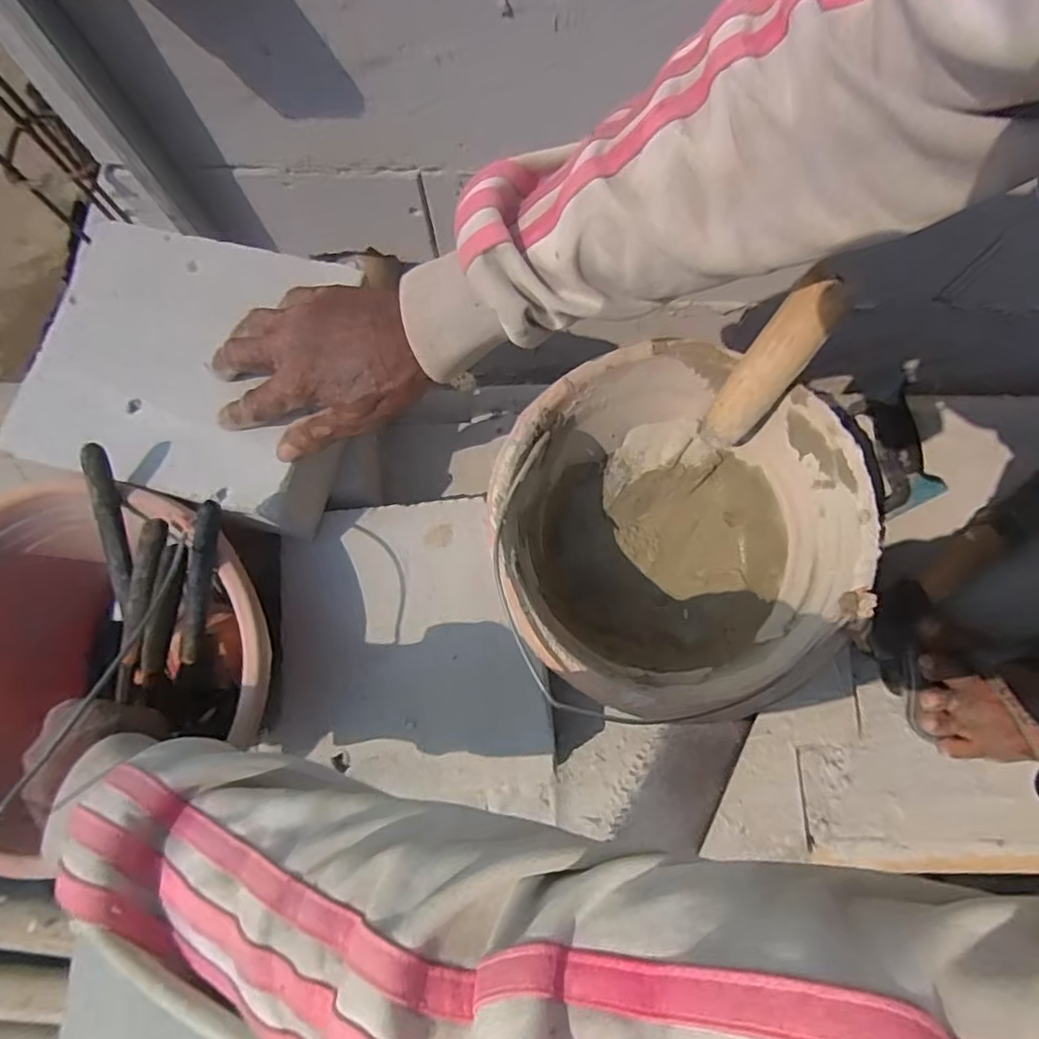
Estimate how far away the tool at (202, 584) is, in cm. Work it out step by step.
Edges: (209, 501), (188, 668)
Real size across the line of sight: about 11.2 cm
Apparent size = sqrt((209 - 188)^2 + (668 - 501)^2) = 168 px
Focal length: about 620 px
Distance from the camera = focal length * real size / apparent size = 620 * 11.2 / 168 = 41.3 cm
